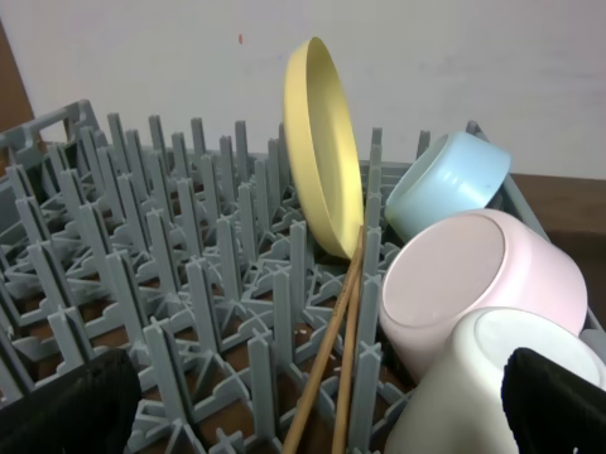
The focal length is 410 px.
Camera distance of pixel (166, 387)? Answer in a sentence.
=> The distance between the lens and pixel (166, 387) is 227 millimeters.
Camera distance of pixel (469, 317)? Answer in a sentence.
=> The distance between the lens and pixel (469, 317) is 163 millimeters.
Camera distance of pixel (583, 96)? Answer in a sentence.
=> The distance between the lens and pixel (583, 96) is 521 millimeters.
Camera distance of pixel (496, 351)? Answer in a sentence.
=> The distance between the lens and pixel (496, 351) is 143 millimeters.
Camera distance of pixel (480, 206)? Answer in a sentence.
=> The distance between the lens and pixel (480, 206) is 303 millimeters.
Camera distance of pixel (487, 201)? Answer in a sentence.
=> The distance between the lens and pixel (487, 201) is 301 millimeters.
